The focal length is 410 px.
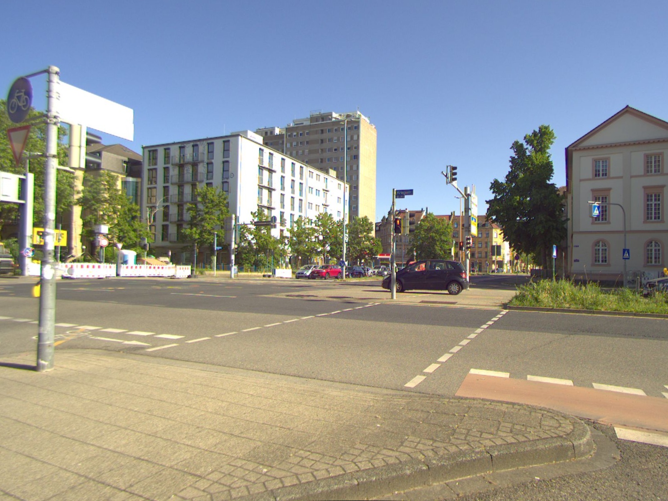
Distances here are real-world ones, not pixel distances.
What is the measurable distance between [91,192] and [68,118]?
174 feet

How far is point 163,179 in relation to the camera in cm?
6360

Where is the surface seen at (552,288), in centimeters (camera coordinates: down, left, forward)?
(117, -703, 1280)

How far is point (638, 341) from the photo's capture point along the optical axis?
7115 millimetres

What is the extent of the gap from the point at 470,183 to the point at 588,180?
744 inches

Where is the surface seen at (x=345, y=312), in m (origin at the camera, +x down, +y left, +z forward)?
(1.55, -0.30, 10.65)

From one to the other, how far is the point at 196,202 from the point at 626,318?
190 ft

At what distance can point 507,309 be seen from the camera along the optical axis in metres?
11.4

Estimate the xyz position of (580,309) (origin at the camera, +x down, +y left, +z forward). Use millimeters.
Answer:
(1623, -7111, 11369)

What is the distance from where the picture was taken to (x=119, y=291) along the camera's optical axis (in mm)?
15469

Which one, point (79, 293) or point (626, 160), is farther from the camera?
point (626, 160)

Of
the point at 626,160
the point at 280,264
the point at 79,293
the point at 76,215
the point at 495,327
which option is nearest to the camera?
the point at 495,327

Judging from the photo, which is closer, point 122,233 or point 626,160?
point 626,160

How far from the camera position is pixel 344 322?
888 cm

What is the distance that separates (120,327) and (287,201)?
202 ft

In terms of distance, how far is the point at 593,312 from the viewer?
10.9 m

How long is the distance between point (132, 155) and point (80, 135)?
69.8 metres

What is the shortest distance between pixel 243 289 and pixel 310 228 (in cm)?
4464

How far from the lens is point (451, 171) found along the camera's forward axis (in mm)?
20400

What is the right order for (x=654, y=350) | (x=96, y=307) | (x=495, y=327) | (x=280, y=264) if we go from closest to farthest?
(x=654, y=350)
(x=495, y=327)
(x=96, y=307)
(x=280, y=264)

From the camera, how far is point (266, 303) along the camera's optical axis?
12632 millimetres

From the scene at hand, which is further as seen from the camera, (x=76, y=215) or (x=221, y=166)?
(x=76, y=215)

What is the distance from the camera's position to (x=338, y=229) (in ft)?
229
